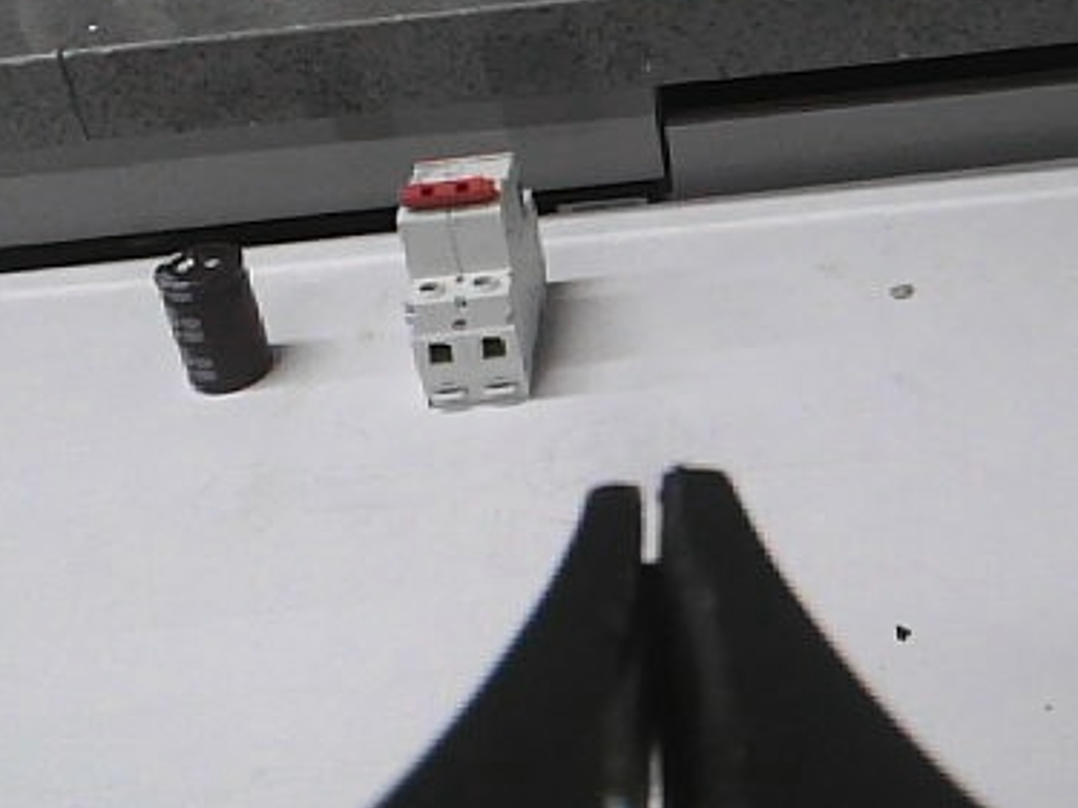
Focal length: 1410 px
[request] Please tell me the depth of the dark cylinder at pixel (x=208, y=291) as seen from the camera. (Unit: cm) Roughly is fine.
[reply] about 49 cm
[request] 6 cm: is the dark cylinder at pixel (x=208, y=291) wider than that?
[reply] no
